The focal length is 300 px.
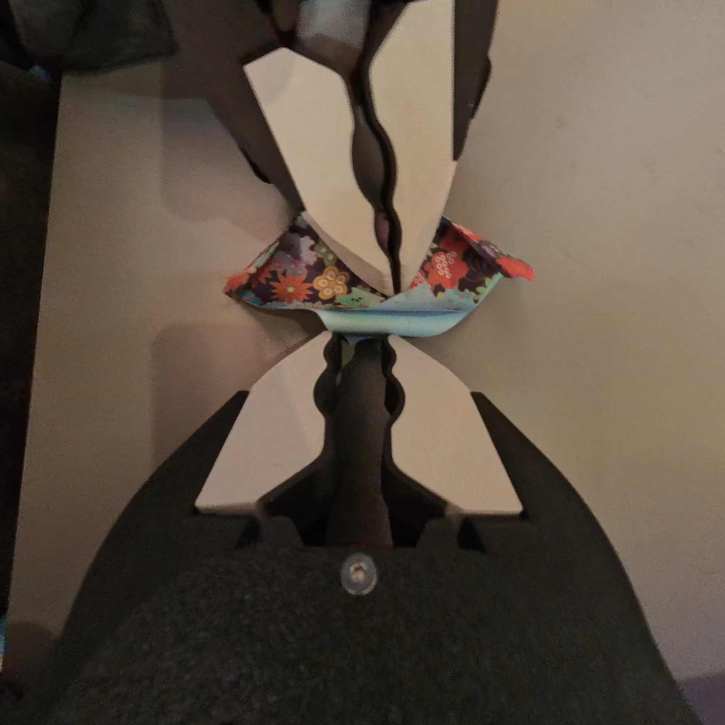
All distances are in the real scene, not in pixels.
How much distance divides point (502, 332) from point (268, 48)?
0.14m

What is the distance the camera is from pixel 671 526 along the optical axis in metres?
0.14

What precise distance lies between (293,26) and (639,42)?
239 millimetres

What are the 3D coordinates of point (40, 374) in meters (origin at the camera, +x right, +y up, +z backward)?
(-0.147, -0.005, -0.139)

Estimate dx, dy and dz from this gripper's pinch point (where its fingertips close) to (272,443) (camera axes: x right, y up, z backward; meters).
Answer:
(-0.022, -0.031, 0.067)

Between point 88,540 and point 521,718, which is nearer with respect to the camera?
point 521,718

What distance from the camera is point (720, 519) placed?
0.14m

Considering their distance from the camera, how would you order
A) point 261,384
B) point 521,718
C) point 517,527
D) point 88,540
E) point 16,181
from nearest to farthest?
point 521,718
point 517,527
point 261,384
point 88,540
point 16,181

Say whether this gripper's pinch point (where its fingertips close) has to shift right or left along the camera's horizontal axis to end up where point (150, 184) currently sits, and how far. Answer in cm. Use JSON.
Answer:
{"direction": "left", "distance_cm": 11.0}

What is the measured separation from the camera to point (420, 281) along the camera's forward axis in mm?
152

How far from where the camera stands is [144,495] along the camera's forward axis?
64 mm

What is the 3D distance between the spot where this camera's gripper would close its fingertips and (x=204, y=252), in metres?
0.09

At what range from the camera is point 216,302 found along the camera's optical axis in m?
0.15

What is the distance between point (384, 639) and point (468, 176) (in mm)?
196

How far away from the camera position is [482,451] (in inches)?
2.95

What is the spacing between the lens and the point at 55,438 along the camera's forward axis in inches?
5.30

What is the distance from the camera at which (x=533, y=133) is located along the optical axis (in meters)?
0.17

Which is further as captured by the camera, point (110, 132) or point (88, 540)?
point (110, 132)

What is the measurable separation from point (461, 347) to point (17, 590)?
21.5 cm

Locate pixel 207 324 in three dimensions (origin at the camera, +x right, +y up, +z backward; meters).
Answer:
(-0.075, 0.018, -0.147)

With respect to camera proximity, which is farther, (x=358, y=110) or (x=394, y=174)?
(x=358, y=110)

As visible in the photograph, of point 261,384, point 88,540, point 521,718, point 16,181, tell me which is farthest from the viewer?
point 16,181

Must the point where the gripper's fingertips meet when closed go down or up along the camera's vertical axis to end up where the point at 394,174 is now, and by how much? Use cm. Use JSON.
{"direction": "up", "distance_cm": 5.8}

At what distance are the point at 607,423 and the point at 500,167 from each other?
145 mm

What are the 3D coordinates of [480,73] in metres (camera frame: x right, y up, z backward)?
(0.037, 0.092, -0.097)

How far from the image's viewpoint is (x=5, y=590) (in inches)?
5.20

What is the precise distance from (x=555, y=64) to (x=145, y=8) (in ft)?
0.75
